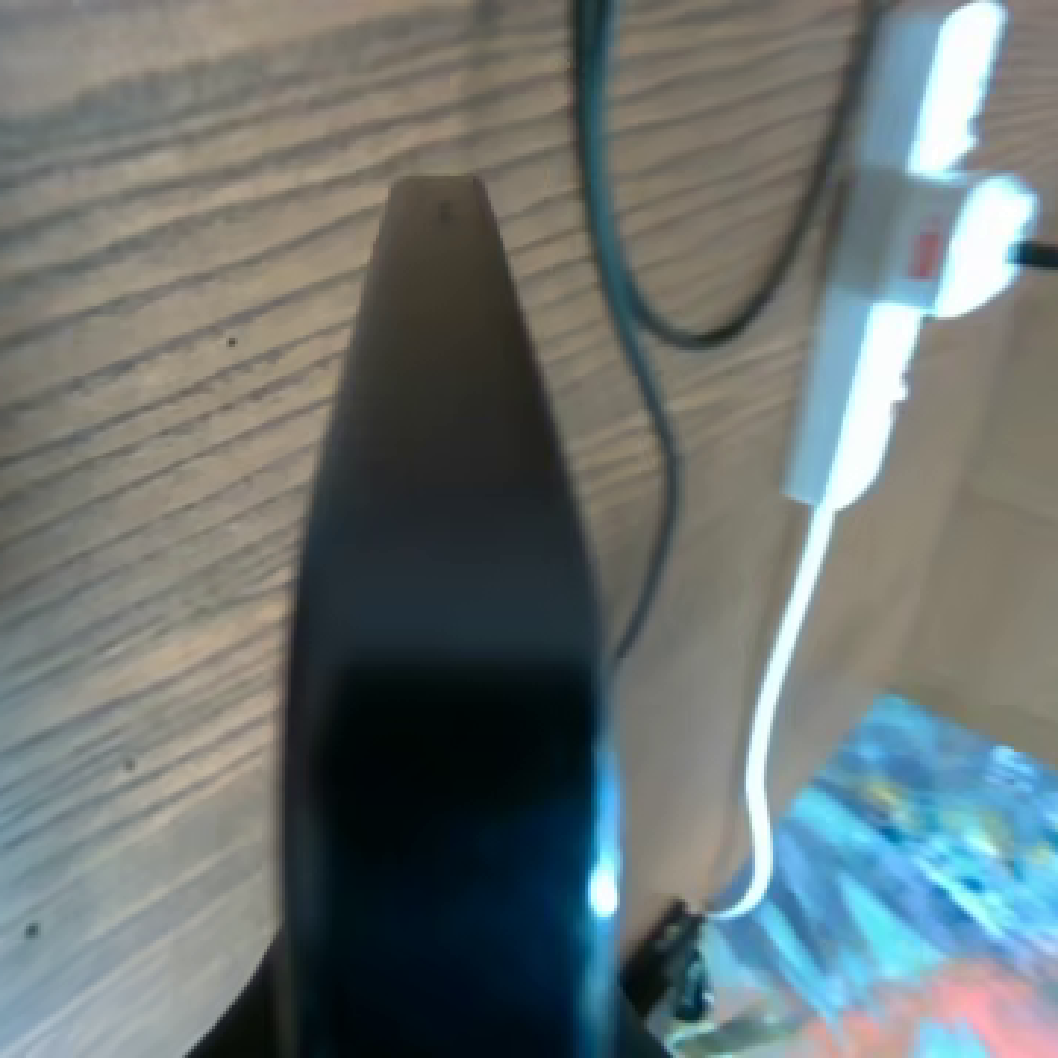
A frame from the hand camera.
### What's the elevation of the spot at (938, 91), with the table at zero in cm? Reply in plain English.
It's 2.5 centimetres up.

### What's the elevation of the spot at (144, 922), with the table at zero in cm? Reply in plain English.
It's 0.0 centimetres up.

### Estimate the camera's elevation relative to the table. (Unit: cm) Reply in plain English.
It's 14.6 centimetres up.

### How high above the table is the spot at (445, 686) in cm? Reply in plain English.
Its height is 11.9 centimetres.

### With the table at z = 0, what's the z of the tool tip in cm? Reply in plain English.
The drop is 10.4 centimetres.

